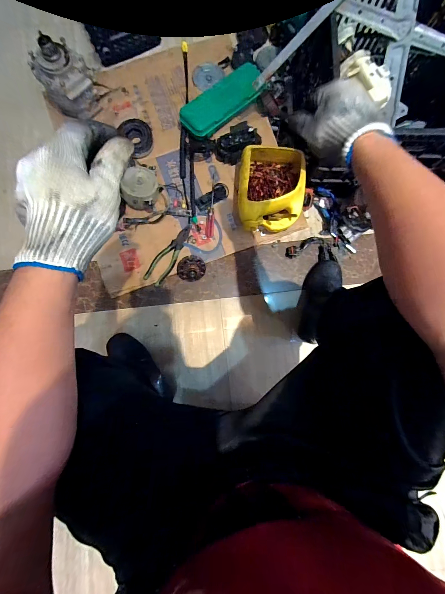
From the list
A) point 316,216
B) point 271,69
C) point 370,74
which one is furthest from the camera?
point 316,216

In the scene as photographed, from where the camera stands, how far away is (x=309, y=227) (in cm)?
78.7

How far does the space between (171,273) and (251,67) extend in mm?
653

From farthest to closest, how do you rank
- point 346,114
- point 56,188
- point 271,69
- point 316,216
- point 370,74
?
point 316,216, point 271,69, point 370,74, point 346,114, point 56,188

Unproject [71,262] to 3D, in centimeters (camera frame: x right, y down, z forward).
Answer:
(-12.3, -2.8, 21.2)

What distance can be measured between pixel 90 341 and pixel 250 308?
45.2cm

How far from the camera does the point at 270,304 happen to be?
76.2cm

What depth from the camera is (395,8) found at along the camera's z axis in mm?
534

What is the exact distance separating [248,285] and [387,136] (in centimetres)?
51.4

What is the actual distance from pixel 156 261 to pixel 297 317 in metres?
0.44

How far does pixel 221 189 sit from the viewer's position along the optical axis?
2.545ft

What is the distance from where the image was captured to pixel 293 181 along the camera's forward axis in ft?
2.50

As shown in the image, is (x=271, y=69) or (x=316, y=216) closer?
(x=271, y=69)

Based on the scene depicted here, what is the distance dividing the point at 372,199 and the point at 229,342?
538 millimetres

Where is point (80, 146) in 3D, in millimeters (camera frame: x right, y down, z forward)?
(-120, -128, 221)

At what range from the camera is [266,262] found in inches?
30.43

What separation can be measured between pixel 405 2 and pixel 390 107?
17.8 cm

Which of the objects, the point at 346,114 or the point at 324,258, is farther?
the point at 324,258

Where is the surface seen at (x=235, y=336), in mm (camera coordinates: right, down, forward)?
(39, 114, 748)

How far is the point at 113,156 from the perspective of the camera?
0.779 feet

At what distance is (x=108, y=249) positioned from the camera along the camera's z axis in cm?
74.0

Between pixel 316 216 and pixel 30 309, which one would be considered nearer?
pixel 30 309

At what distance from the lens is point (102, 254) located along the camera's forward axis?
29.01 inches
